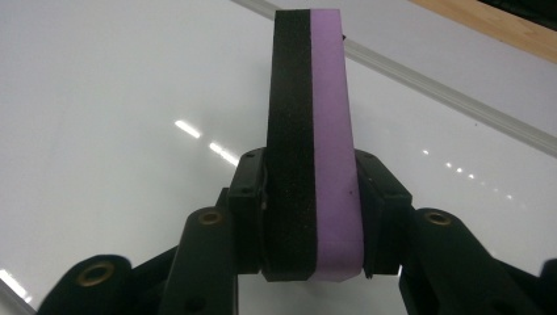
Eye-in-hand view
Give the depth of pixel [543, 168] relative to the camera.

0.184 m

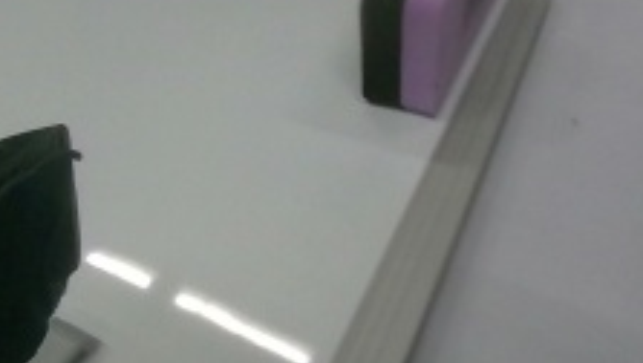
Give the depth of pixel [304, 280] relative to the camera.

0.187 m

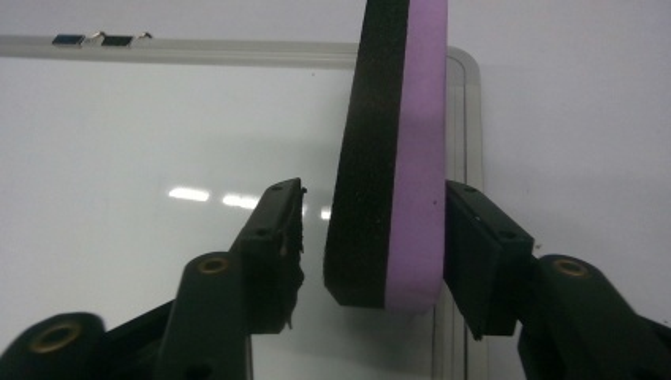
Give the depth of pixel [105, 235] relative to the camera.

0.149 m

